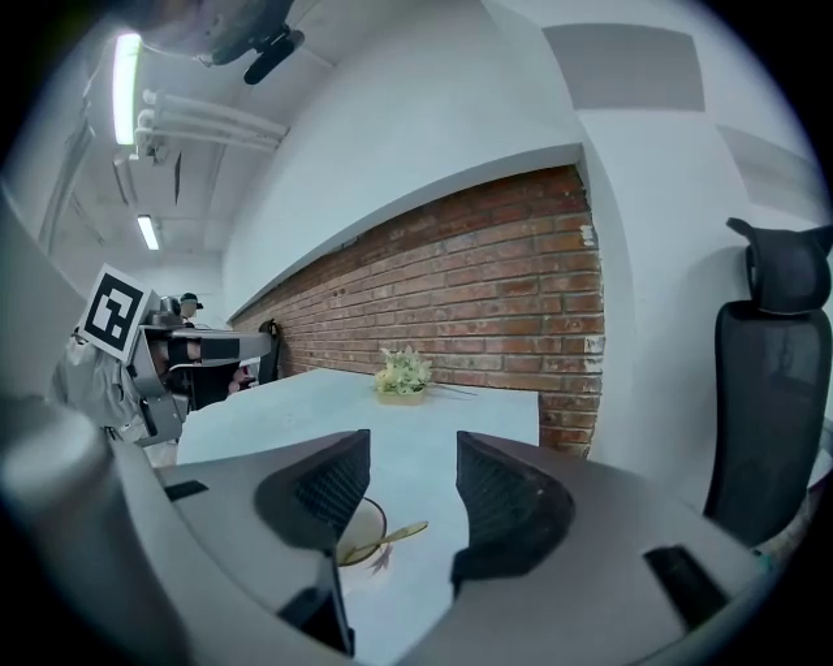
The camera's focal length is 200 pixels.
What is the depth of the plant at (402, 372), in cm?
65.0
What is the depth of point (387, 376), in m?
0.613
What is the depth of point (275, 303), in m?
1.580
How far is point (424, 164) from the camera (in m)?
0.500
